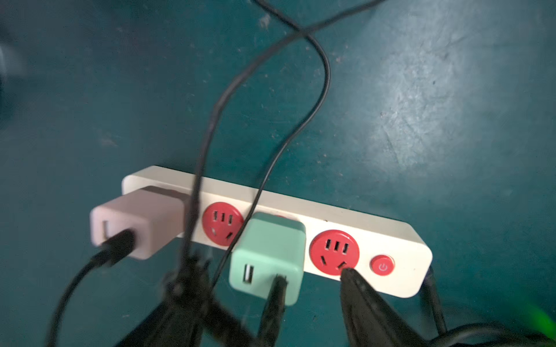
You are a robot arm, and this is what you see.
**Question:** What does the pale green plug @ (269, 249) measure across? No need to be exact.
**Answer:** 4 cm.

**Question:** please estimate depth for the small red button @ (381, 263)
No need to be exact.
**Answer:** 14 cm.

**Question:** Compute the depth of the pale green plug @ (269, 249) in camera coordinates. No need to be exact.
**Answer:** 11 cm.

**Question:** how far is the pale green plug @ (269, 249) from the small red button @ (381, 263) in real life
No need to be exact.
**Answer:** 9 cm.

